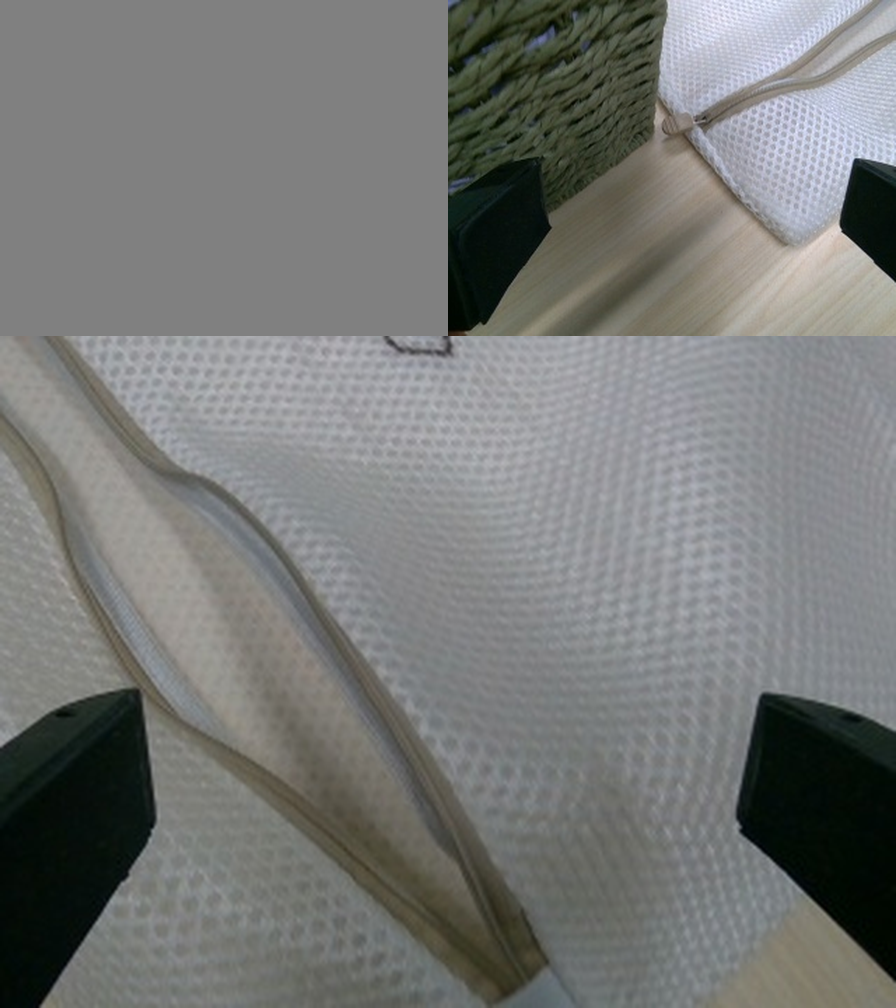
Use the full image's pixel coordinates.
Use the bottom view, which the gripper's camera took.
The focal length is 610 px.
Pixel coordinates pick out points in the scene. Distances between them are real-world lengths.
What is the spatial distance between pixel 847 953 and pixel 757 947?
0.084 ft

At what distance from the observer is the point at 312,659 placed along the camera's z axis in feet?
0.478

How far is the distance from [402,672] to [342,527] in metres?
0.043

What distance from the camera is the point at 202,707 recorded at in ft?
0.476

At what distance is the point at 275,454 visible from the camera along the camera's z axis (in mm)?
166

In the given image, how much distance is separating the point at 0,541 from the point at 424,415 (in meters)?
0.120

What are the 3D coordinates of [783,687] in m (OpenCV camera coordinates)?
(0.087, 0.004, 0.167)

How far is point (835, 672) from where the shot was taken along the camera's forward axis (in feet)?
0.567

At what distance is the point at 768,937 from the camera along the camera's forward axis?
152 millimetres

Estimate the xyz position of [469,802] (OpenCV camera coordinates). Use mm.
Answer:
(4, 29, 135)

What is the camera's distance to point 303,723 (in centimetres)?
14.4

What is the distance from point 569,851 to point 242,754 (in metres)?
0.080

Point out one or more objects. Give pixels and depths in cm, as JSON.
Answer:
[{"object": "parted zipper", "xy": [262, 656], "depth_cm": 14.7}]

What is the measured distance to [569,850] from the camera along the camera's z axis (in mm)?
140

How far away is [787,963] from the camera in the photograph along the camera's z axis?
0.156 metres

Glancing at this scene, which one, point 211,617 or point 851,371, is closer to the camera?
point 211,617

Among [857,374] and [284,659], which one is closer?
[284,659]
